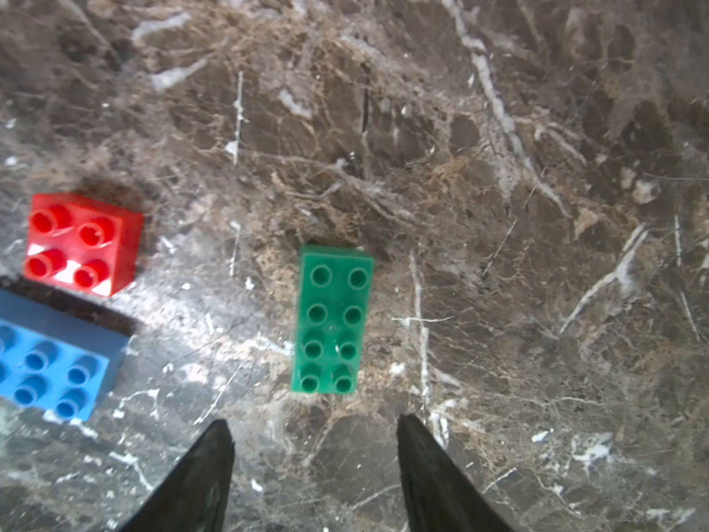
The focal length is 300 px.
Input: Must the jaws be moved left so they line up with the blue brick at (x=6, y=346)? Return a boolean.
Output: True
Input: Follow the gripper's pointing line: does it get within 0.01 m of the green brick at (x=334, y=270)? Return a boolean.
Output: False
Input: I need the approach-axis distance from the fingertips to the blue brick at (x=6, y=346). I need it in m. No need to be exact. Just the number.
Output: 0.03
Input: Tool tip moves 0.03 m along its heading. Still short of the green brick at (x=334, y=270) afterwards? Return a boolean.
Output: True
